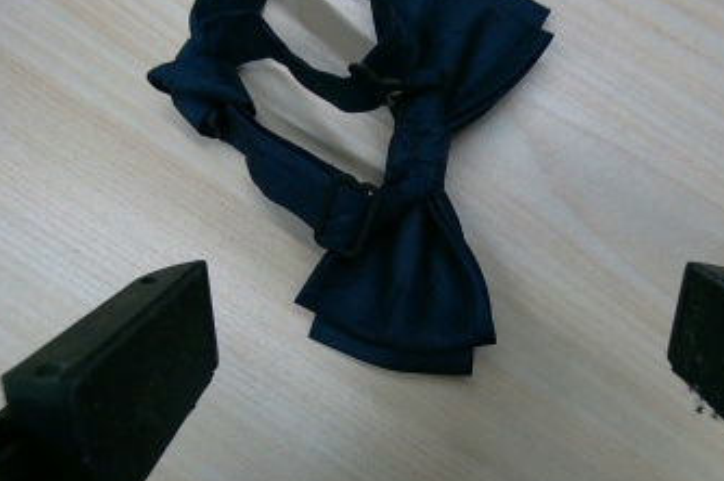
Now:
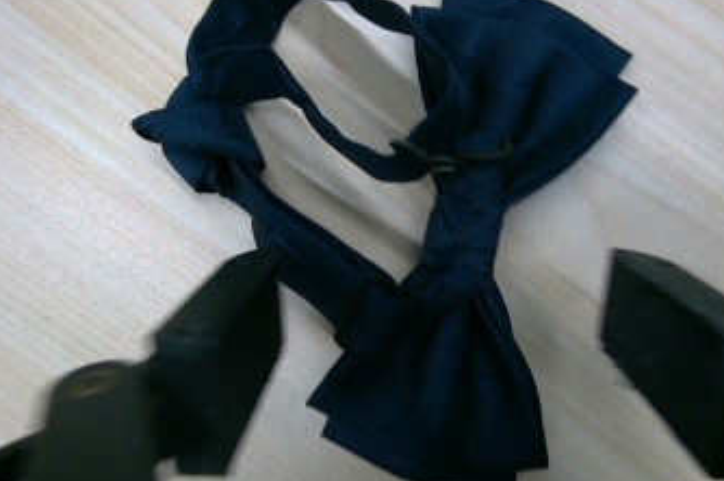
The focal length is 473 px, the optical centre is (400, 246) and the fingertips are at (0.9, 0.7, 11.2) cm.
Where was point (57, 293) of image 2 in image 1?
[84, 229]
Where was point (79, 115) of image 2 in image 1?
[102, 82]
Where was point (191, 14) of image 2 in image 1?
out of view
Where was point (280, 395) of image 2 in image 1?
[273, 305]
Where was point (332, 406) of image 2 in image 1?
[316, 303]
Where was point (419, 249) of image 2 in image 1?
[383, 173]
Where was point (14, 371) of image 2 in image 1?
[49, 297]
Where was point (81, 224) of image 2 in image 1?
[104, 171]
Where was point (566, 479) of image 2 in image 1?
[517, 364]
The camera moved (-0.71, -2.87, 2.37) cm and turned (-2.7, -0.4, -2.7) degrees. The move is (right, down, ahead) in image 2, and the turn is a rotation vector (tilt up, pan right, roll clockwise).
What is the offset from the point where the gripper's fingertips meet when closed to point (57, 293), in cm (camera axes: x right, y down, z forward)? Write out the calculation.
Match in image 1: (84, 229)
Lens distortion: small
With the camera's turn undone = (84, 229) rotated by (2.7, 0.4, 2.7) degrees = (89, 192)
Shift in y = 192 − 293 = -101 px
Pixels from centre = 192 − 246 = -54 px
Depth = (focal length × move down − pixels from centre × move ahead) ÷ shift = (473 × (-2.87) − (-54) × 2.37) ÷ (-101) = (-1357.51 − (-127.98)) ÷ (-101) = -1229.53 ÷ (-101) = 12.2 cm
Right of the camera = (x − centre x) × depth ÷ focal length = (57 − 400) × 12.2 ÷ 473 = -8.8 cm
Down from the camera = (y − centre y) × depth ÷ focal length = (293 − 246) × 12.2 ÷ 473 = 1.2 cm
From the fingertips = (right, down, depth) − fingertips = (-8.8, 1.2, 12.2) − (0.9, 0.7, 11.2) = (-9.7, 0.5, 1.0) cm
Between the fingers? no
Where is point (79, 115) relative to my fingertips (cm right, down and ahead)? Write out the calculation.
Match in image 1: (102, 82)
Lens distortion: small
With the camera's turn undone = (102, 82) rotated by (2.7, 0.4, 2.7) degrees = (110, 43)
Shift in y = 43 − 115 = -72 px
Pixels from centre = 43 − 246 = -203 px
Depth = (focal length × move down − pixels from centre × move ahead) ÷ shift = (473 × (-2.87) − (-203) × 2.37) ÷ (-72) = (-1357.51 − (-481.11)) ÷ (-72) = -876.4 ÷ (-72) = 12.2 cm
Right of the camera = (x − centre x) × depth ÷ focal length = (79 − 400) × 12.2 ÷ 473 = -8.3 cm
Down from the camera = (y − centre y) × depth ÷ focal length = (115 − 246) × 12.2 ÷ 473 = -3.4 cm
From the fingertips = (right, down, depth) − fingertips = (-8.3, -3.4, 12.2) − (0.9, 0.7, 11.2) = (-9.2, -4.1, 1.0) cm
Between the fingers? no
